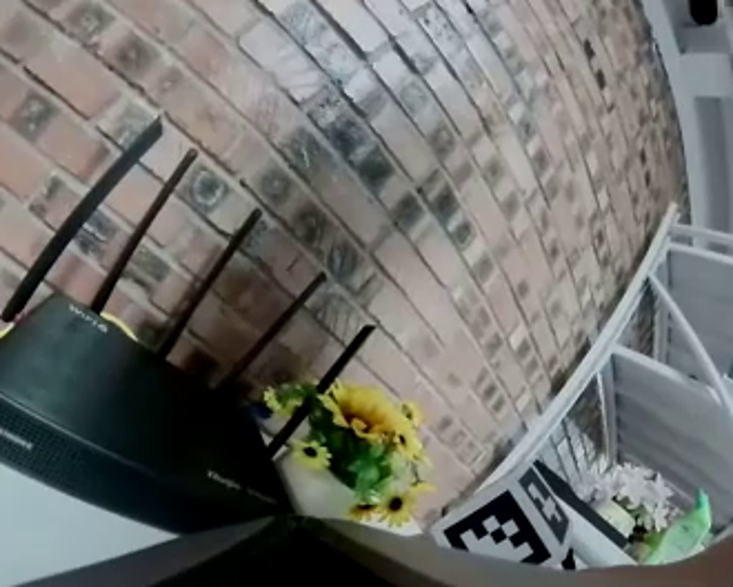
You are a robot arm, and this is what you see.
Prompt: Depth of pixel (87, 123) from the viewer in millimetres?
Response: Around 277 mm

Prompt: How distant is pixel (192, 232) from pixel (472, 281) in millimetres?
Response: Around 461 mm

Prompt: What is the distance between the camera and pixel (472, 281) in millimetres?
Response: Around 605 mm

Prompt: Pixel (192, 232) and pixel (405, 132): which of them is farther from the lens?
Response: Pixel (405, 132)

